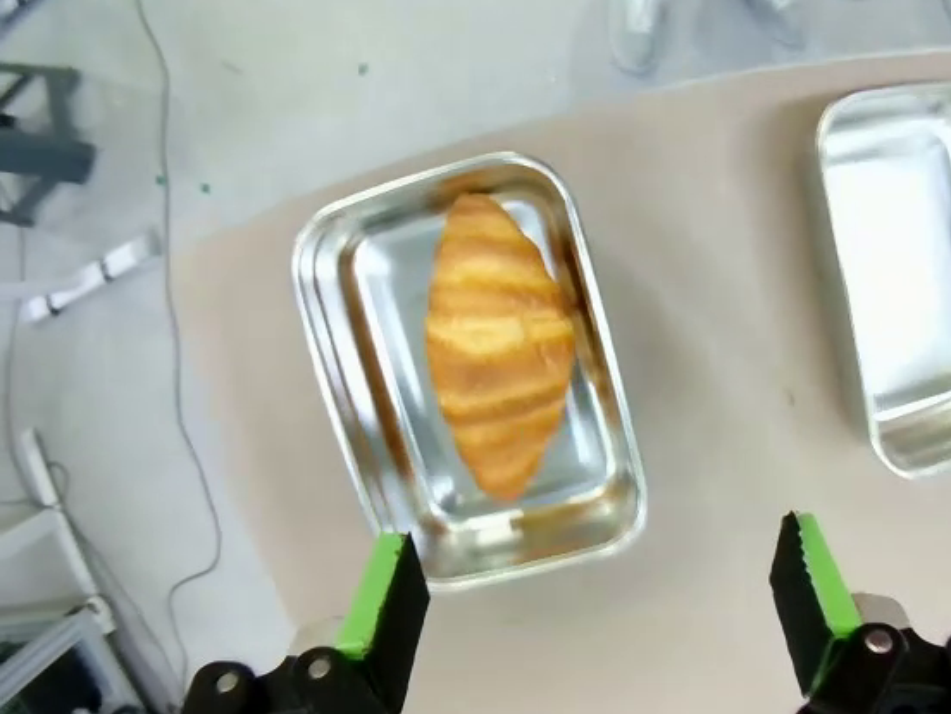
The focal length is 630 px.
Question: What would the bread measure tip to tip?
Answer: 12.9 cm

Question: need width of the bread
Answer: 6.8 cm

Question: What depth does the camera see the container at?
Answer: 27.6 cm

